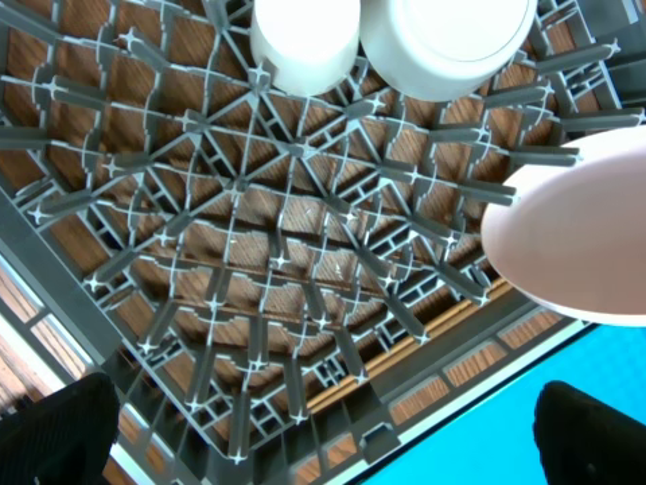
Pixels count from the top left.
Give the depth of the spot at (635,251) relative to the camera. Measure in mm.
267
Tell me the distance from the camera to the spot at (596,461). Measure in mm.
75
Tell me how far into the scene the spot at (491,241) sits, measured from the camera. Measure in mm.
319
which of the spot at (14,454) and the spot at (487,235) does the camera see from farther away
spot at (487,235)
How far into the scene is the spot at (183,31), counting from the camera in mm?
328
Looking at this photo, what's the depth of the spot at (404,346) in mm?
386
